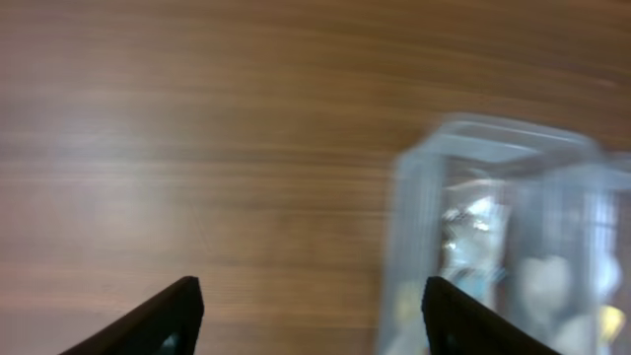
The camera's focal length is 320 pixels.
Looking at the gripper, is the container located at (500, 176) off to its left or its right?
Right

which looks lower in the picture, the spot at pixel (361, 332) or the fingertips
The spot at pixel (361, 332)

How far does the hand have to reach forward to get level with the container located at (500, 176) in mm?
Around 230 mm

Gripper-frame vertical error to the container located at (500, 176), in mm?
72 mm down

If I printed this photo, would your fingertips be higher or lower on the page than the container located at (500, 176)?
Lower

